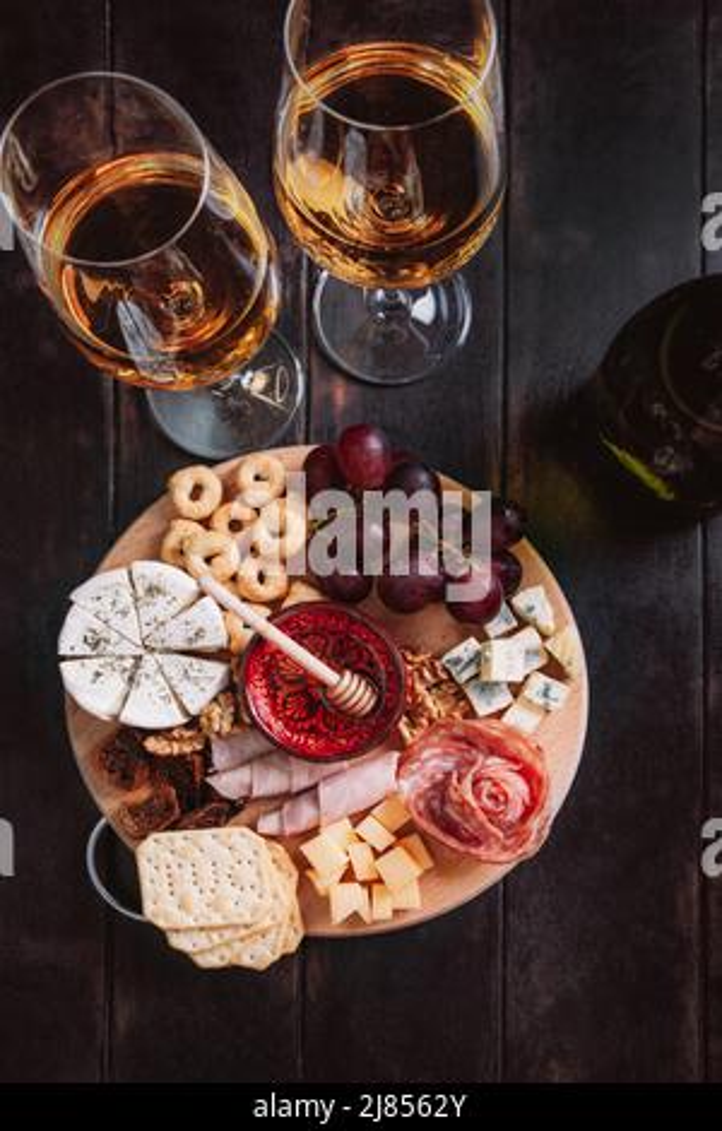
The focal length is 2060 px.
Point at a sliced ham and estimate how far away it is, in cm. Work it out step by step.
Location: (335, 795)
Opposite edges: (258, 831), (398, 761)
Size in the image = √((398 − 258)² + (831 − 761)²) = 157 px
True size ≈ 7.6 cm
Depth = focal length × true size ÷ size in the image = 2060 × 7.6 ÷ 157 = 99.7 cm
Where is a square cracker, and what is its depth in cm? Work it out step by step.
Location: (205, 879)
Opposite edges: (140, 877), (273, 881)
Size in the image = √((273 − 140)² + (881 − 877)²) = 133 px
True size ≈ 6.3 cm
Depth = focal length × true size ÷ size in the image = 2060 × 6.3 ÷ 133 = 97.6 cm
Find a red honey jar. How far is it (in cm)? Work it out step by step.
Location: (309, 699)
Opposite edges: (249, 711), (400, 655)
Size in the image = √((400 − 249)² + (711 − 655)²) = 161 px
True size ≈ 7.8 cm
Depth = focal length × true size ÷ size in the image = 2060 × 7.8 ÷ 161 = 99.8 cm
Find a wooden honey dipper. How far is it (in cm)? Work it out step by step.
Location: (333, 679)
Opposite edges: (200, 578), (371, 708)
Size in the image = √((371 − 200)² + (708 − 578)²) = 215 px
True size ≈ 10.1 cm
Depth = focal length × true size ÷ size in the image = 2060 × 10.1 ÷ 215 = 96.8 cm
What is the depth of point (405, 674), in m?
0.975
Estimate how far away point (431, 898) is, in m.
0.993
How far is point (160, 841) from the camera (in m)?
0.990
